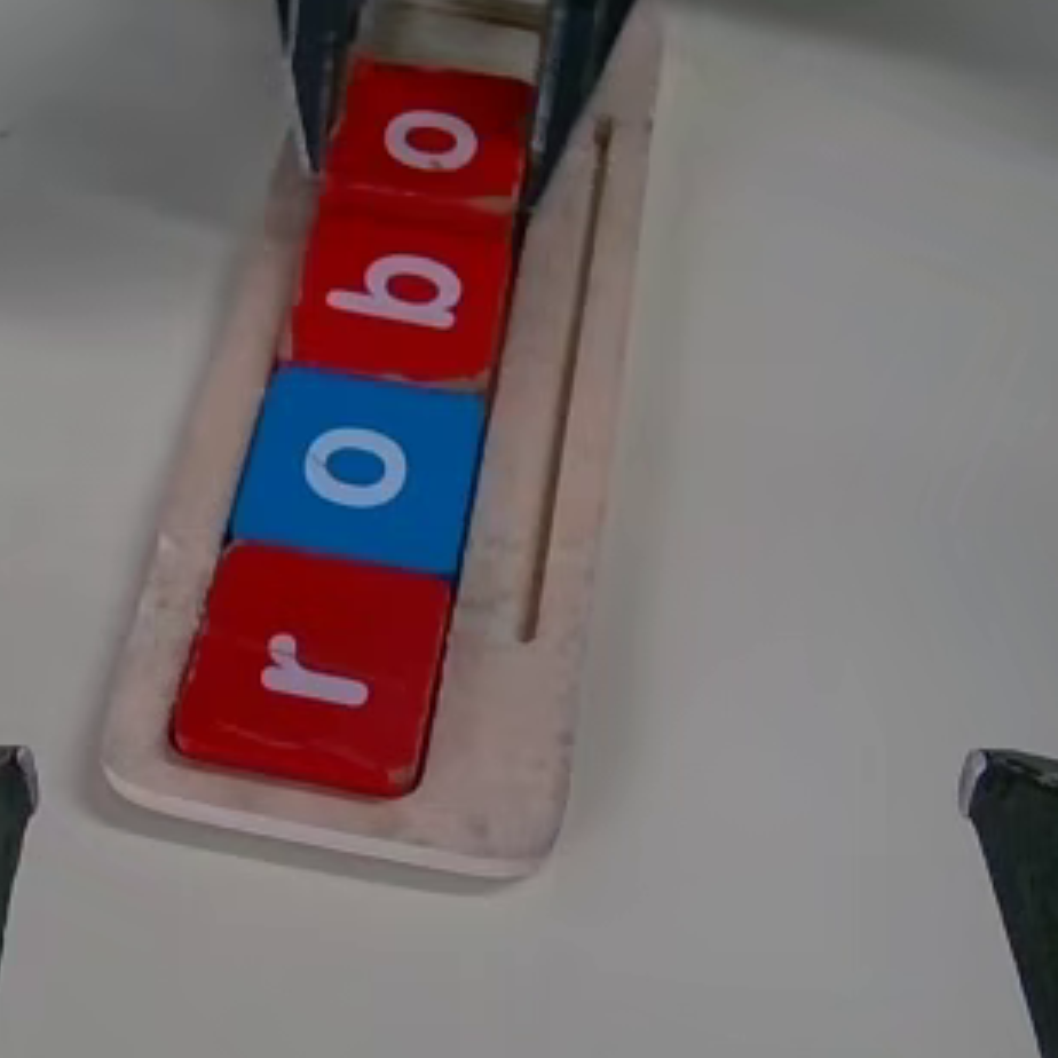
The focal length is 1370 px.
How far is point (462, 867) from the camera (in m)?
0.17
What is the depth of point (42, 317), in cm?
20.0
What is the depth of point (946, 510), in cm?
20.1
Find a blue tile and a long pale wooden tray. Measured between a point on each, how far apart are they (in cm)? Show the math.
Blue tile: at (362, 468), depth ≈ 18.4 cm
Long pale wooden tray: at (486, 812), depth ≈ 16.8 cm
Gap across the image ≈ 4.8 cm
Depth gap = 18.4 - 16.8 = 1.6 cm
Total distance = √(gap across the image² + depth gap²) = √(4.8² + 1.6²) = 5.1 cm
